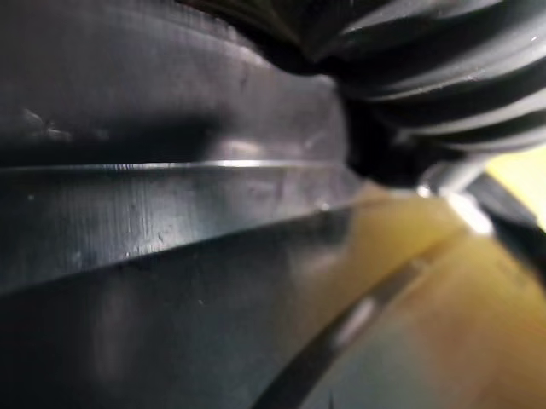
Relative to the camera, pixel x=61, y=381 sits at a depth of 11.6cm.
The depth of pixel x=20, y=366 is 11.3cm.
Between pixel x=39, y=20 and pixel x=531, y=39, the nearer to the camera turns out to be pixel x=531, y=39.
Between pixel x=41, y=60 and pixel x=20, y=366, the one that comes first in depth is pixel x=20, y=366.
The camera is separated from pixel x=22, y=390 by 10.8cm.
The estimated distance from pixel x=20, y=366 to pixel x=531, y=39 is 29.9cm.
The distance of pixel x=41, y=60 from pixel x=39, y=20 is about 2.5cm.
